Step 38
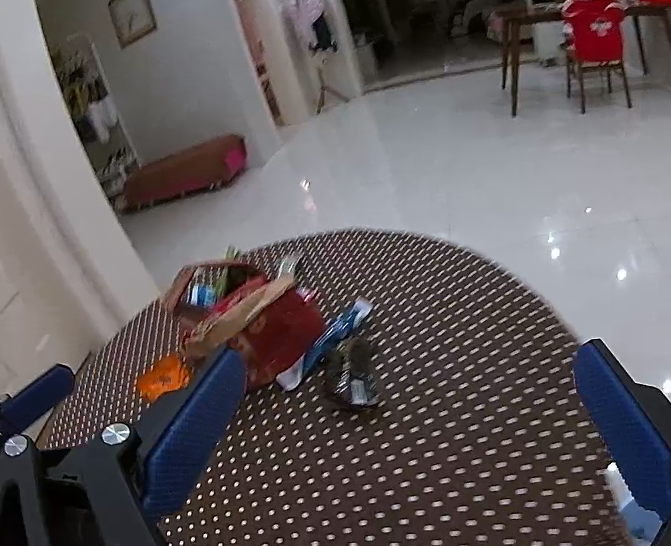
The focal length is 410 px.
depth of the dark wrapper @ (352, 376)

32 centimetres.

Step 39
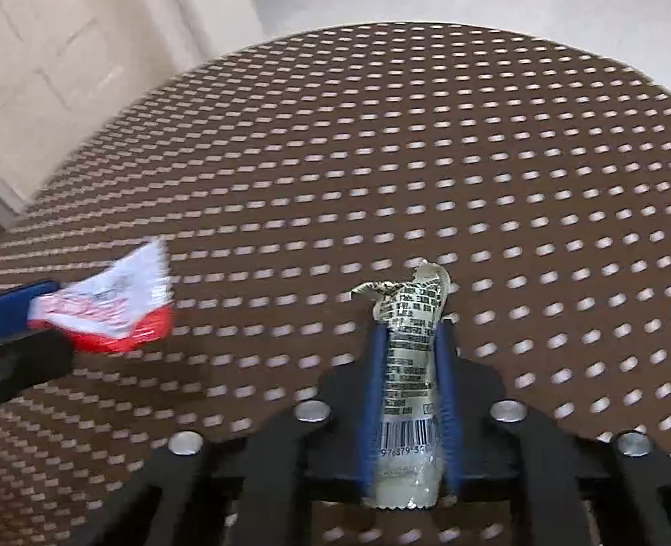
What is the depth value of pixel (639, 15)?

119 centimetres.

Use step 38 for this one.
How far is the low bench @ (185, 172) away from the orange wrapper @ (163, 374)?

315 centimetres.

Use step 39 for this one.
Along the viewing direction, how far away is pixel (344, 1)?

172 centimetres.

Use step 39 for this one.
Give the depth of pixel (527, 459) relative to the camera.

6 centimetres.

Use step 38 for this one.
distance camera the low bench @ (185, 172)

320 centimetres.

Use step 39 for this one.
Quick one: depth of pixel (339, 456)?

7 centimetres.

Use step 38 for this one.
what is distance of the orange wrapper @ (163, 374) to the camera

38 centimetres.

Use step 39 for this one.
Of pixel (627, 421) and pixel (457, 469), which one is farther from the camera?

Pixel (627, 421).

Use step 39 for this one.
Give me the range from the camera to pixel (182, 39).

141 centimetres.

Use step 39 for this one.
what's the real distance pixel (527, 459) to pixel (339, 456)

3 centimetres.

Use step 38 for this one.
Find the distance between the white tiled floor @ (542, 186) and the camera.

177 centimetres.

